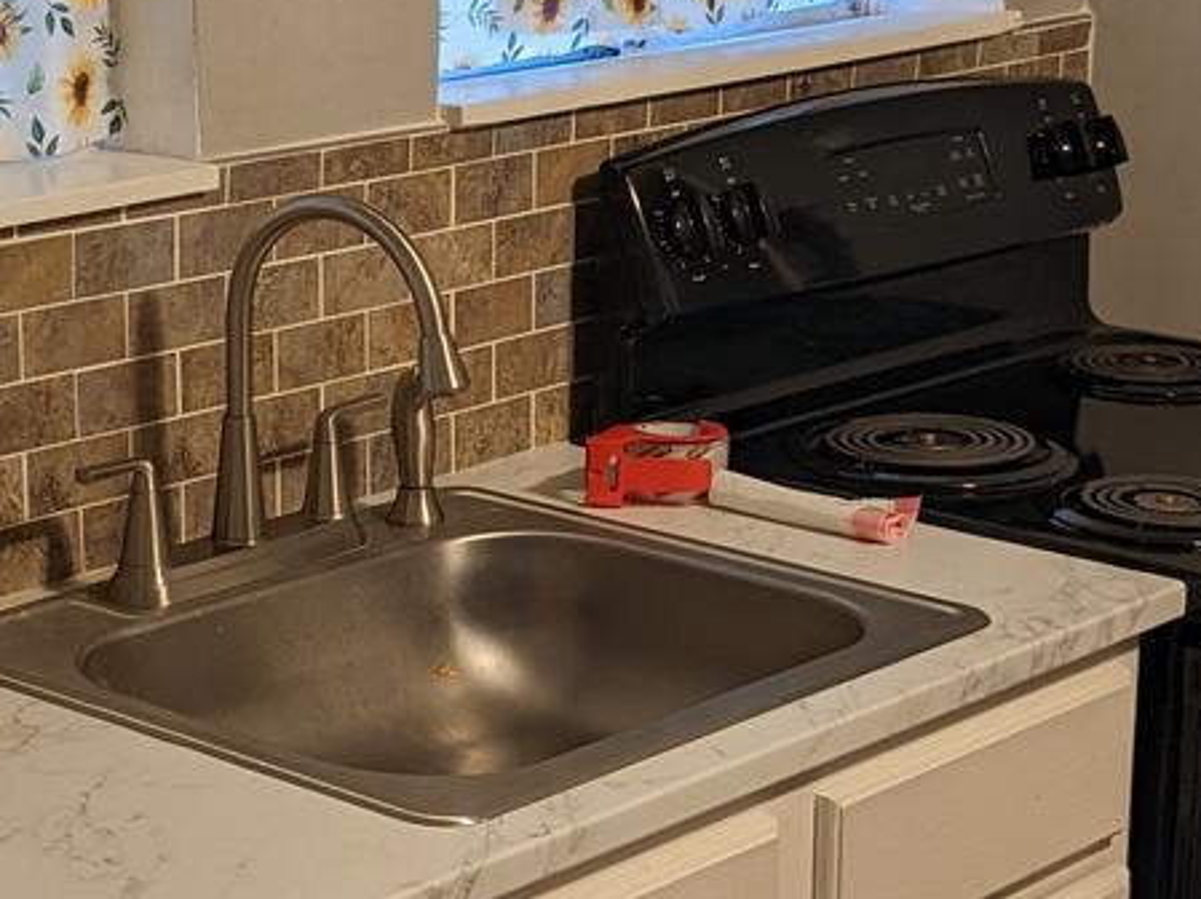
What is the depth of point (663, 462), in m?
2.755
